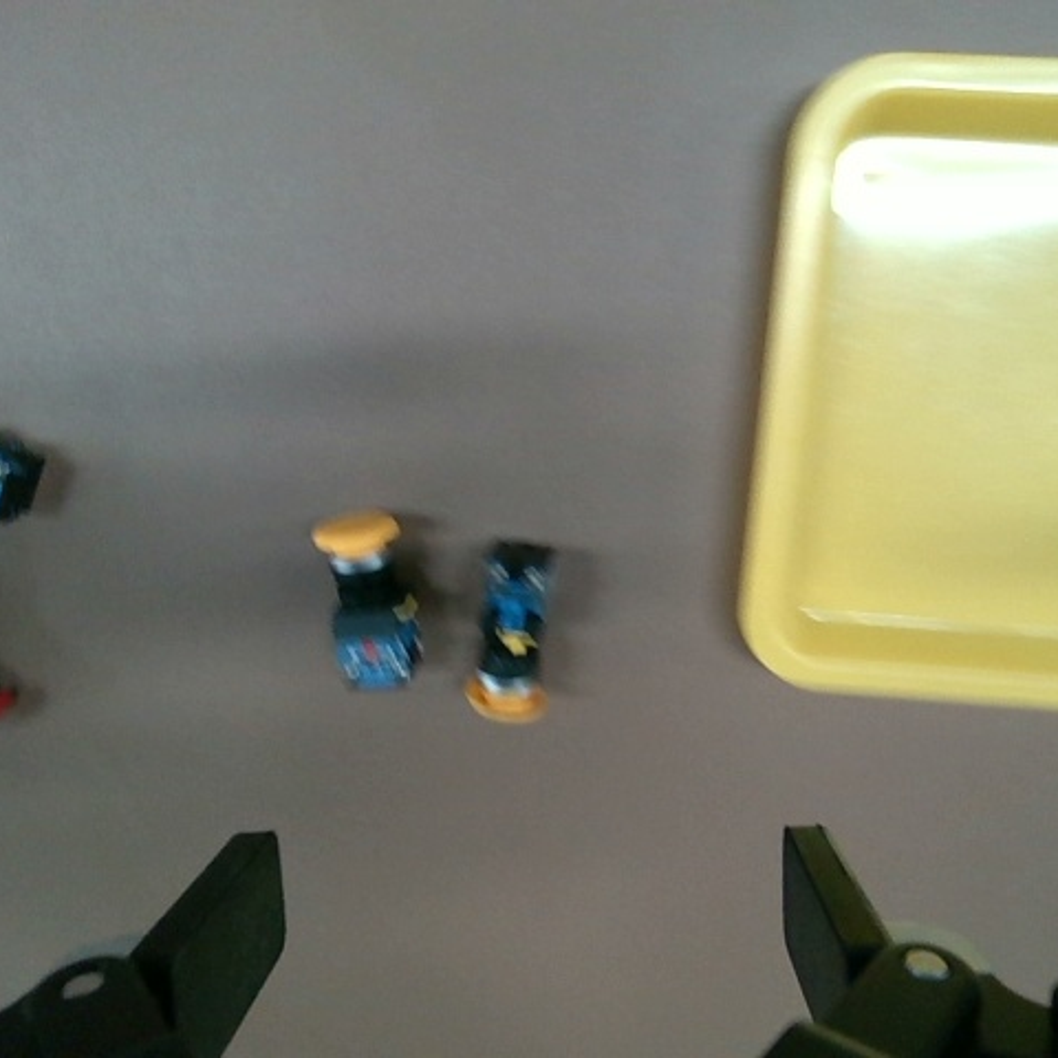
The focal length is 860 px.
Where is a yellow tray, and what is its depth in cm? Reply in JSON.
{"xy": [1021, 486], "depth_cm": 38.7}
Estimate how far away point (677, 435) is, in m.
0.393
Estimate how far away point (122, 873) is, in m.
0.492
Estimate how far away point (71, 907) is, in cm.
50.2
